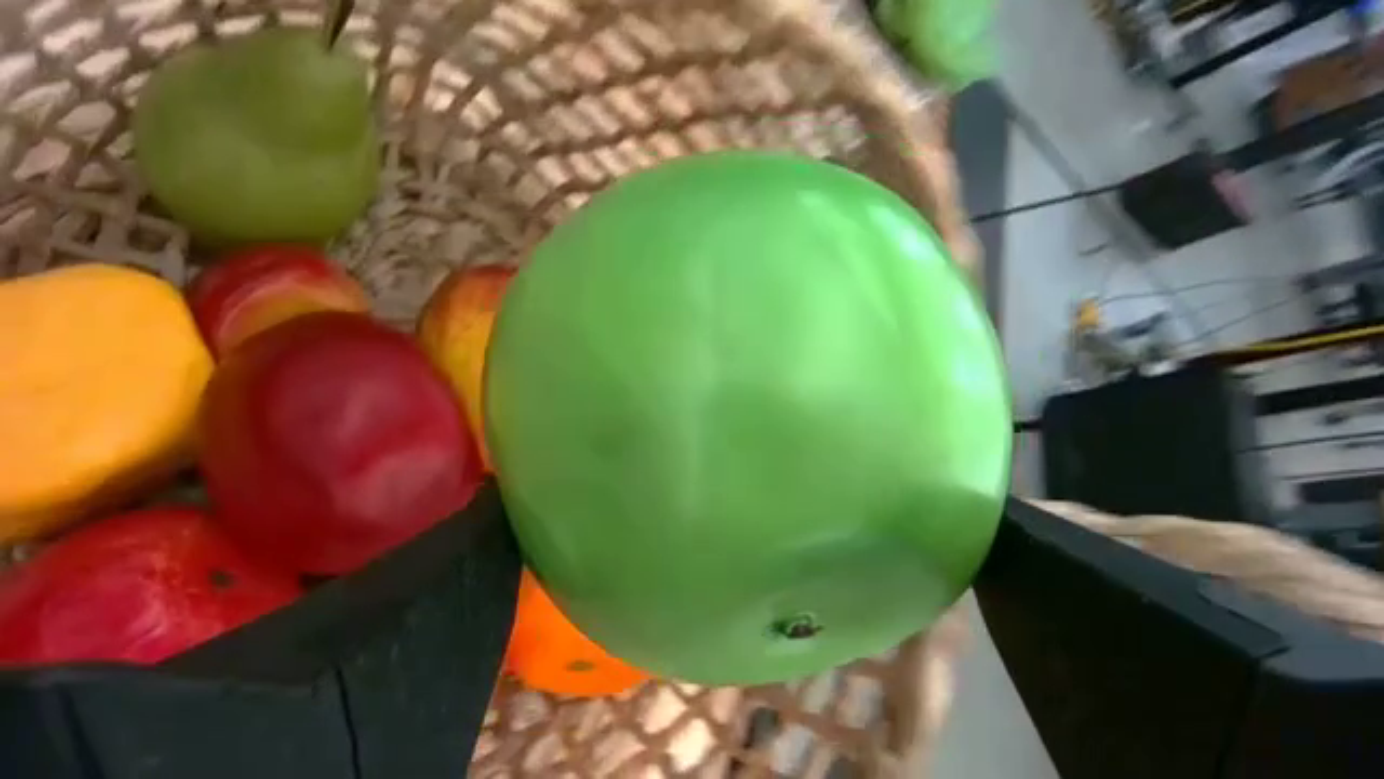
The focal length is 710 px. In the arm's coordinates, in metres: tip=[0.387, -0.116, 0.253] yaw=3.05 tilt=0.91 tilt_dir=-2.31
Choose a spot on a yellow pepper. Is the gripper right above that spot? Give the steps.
Yellow pepper: at (87, 390)
Going straight down, the gripper lands at: (755, 515)
Gap right in the image ~ -0.095 m
Gap up in the image ~ 0.046 m
Image right, in the arm's axes = (cos(yaw), sin(yaw)) = (cos(3.05), sin(3.05)) = (-0.996, 0.091)
Image up, in the arm's axes = (-sin(yaw), cos(yaw)) = (-0.091, -0.996)
Move = gap right * image right + gap up * image up = -0.095 * (-0.996, 0.091) + 0.046 * (-0.091, -0.996) = (0.090, -0.054) m
Goal = tip + move = (0.387, -0.116) + (0.090, -0.054) = (0.477, -0.170) m
Distance to move = sqrt(0.090**2 + (-0.054)**2) = 0.105 m
Lined up (within 0.02 m)? 0.105 >= 0.02, so no
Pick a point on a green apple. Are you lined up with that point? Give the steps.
Green apple: at (747, 412)
Going straight down, the gripper lands at: (755, 515)
Gap right in the image ~ -0.025 m
Gap up in the image ~ 0.006 m
Image right, in the arm's axes = (cos(yaw), sin(yaw)) = (cos(3.05), sin(3.05)) = (-0.996, 0.091)
Image up, in the arm's axes = (-sin(yaw), cos(yaw)) = (-0.091, -0.996)
Move = gap right * image right + gap up * image up = -0.025 * (-0.996, 0.091) + 0.006 * (-0.091, -0.996) = (0.024, -0.008) m
Goal = tip + move = (0.387, -0.116) + (0.024, -0.008) = (0.411, -0.124) m
Distance to move = sqrt(0.024**2 + (-0.008)**2) = 0.025 m
Lined up (within 0.02 m)? 0.025 >= 0.02, so no
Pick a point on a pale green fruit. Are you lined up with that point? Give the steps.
Pale green fruit: at (256, 135)
Going straight down, the gripper lands at: (755, 515)
Gap right in the image ~ -0.071 m
Gap up in the image ~ 0.143 m
Image right, in the arm's axes = (cos(yaw), sin(yaw)) = (cos(3.05), sin(3.05)) = (-0.996, 0.091)
Image up, in the arm's axes = (-sin(yaw), cos(yaw)) = (-0.091, -0.996)
Move = gap right * image right + gap up * image up = -0.071 * (-0.996, 0.091) + 0.143 * (-0.091, -0.996) = (0.058, -0.149) m
Goal = tip + move = (0.387, -0.116) + (0.058, -0.149) = (0.445, -0.265) m
Distance to move = sqrt(0.058**2 + (-0.149)**2) = 0.160 m
Lined up (within 0.02 m)? 0.160 >= 0.02, so no
